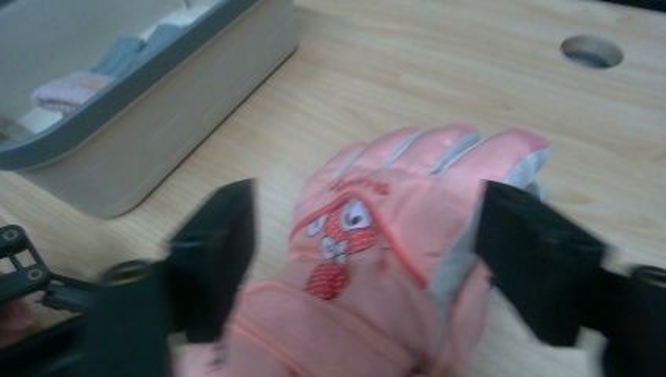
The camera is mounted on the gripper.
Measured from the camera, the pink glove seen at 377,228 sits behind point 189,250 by 7.3 cm.
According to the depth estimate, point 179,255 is 6.7 cm from the camera.
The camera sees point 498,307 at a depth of 19.4 cm.
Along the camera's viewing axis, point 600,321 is 6.5 cm out.
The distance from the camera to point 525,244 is 7.3 cm.
